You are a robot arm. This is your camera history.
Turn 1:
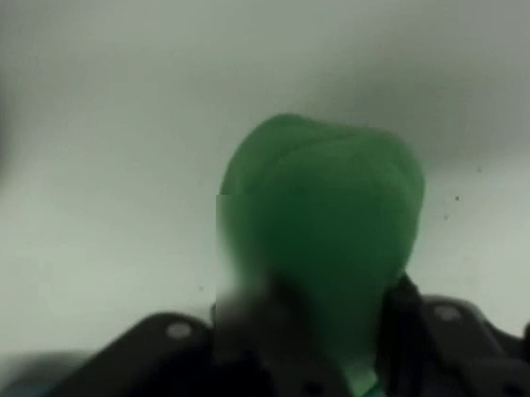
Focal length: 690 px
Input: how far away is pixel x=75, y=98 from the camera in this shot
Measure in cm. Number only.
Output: 25
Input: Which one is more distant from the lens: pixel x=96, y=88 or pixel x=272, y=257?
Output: pixel x=96, y=88
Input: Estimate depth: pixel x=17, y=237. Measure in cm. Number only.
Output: 27
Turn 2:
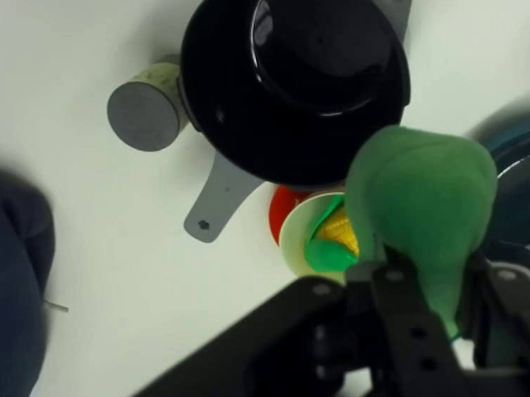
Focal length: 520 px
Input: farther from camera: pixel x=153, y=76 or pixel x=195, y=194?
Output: pixel x=195, y=194
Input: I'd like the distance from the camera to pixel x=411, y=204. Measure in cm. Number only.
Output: 14
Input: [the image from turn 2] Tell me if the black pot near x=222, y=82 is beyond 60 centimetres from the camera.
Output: no
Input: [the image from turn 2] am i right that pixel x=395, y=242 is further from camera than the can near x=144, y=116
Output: no
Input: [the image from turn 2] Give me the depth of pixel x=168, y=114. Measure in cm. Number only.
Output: 30
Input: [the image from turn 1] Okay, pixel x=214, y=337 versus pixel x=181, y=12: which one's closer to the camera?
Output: pixel x=214, y=337
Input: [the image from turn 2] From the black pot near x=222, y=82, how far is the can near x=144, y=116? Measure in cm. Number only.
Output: 5
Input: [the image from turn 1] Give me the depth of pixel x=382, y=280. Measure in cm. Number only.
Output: 15
